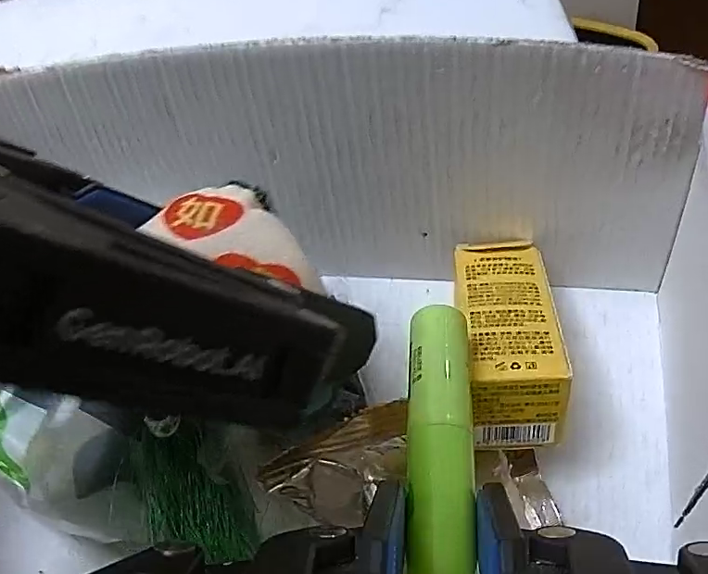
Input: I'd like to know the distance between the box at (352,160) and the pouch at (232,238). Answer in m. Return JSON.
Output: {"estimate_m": 0.076}
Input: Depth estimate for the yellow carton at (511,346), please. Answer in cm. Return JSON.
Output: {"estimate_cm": 20.1}
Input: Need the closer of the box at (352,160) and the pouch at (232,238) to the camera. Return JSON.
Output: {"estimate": "pouch"}
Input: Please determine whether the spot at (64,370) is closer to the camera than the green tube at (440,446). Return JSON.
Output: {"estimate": true}
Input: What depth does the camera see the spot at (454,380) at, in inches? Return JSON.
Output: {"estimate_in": 6.2}
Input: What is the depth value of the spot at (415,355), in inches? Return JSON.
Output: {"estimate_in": 6.9}
